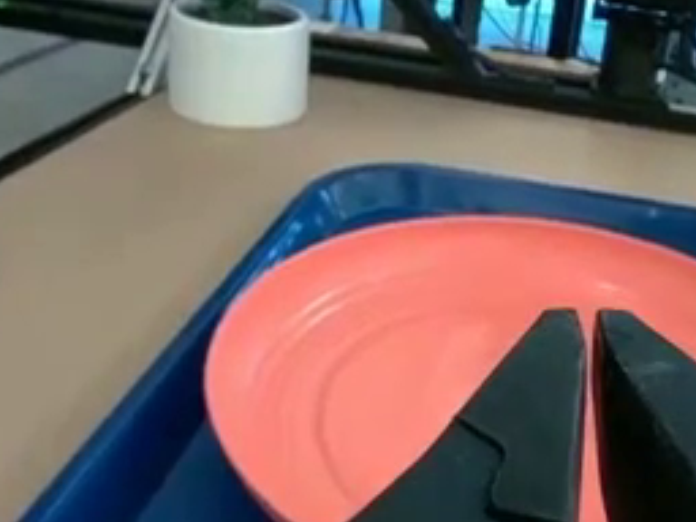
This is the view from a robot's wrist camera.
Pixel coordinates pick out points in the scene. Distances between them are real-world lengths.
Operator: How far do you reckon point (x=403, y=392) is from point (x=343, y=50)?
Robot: 21.2 inches
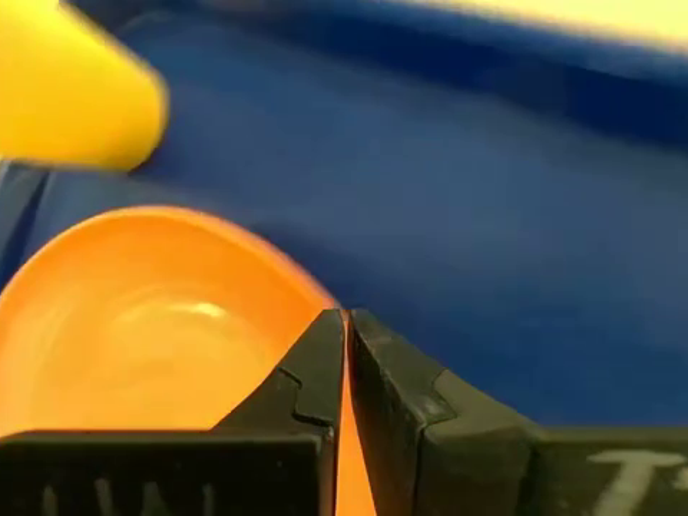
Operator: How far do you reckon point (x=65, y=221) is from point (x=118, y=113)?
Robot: 3.3 inches
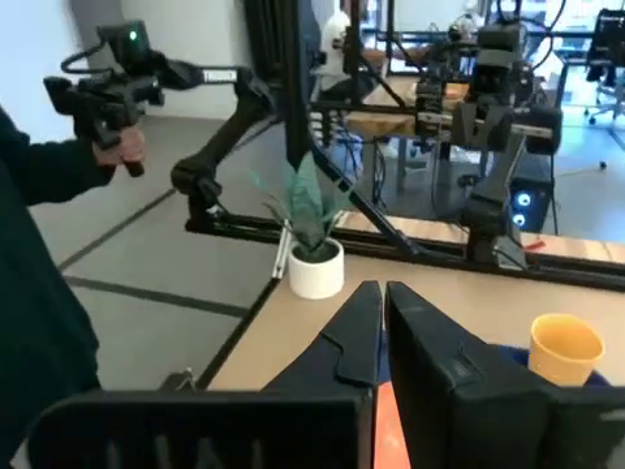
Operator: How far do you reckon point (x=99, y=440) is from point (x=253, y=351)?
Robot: 29.8 inches
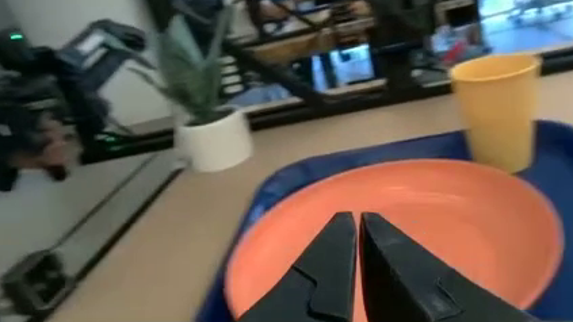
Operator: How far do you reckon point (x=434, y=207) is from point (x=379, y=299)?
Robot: 13.4 inches
